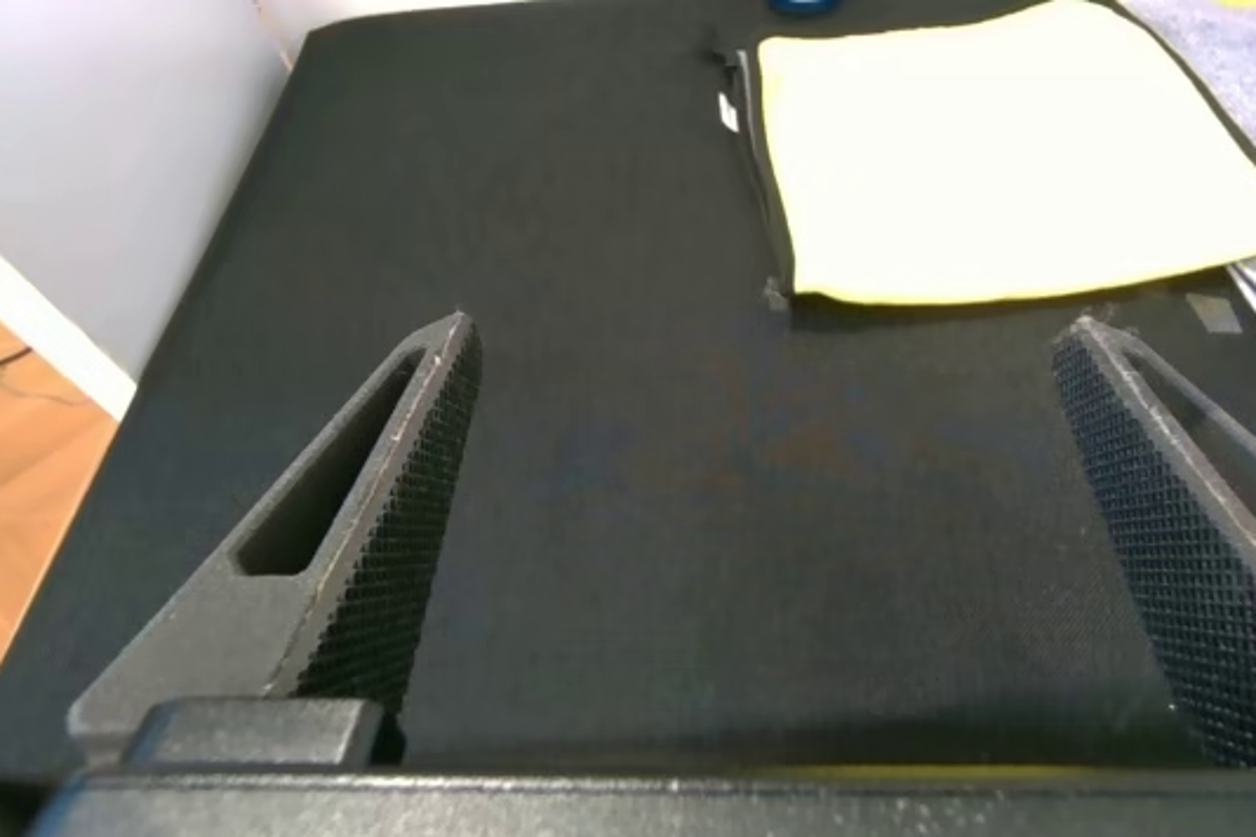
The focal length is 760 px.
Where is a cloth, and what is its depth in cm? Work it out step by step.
Location: (1012, 163)
Edge pixels: (777, 185), (1224, 125)
Apparent span = √((1224 − 777)² + (185 − 125)²) = 451 px
Real span ≈ 28.5 cm
Depth = focal length × real span / apparent span = 760 × 28.5 / 451 = 48.0 cm
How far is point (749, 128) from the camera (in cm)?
51.5
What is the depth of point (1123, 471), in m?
0.101
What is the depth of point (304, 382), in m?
0.412
